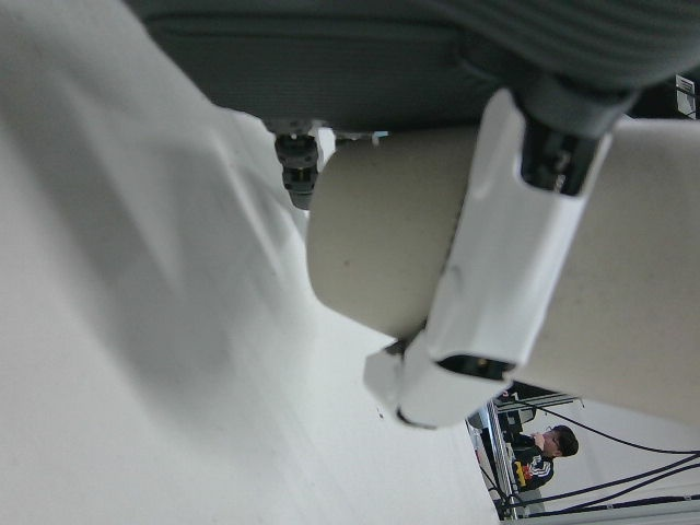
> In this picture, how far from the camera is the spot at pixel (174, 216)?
about 6.3 inches
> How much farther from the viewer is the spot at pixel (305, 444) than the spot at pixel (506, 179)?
about 5.3 inches
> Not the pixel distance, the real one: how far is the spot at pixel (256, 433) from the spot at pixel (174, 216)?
about 3.1 inches
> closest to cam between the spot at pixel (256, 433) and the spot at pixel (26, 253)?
the spot at pixel (26, 253)
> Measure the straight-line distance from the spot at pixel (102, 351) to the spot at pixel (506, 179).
about 3.9 inches
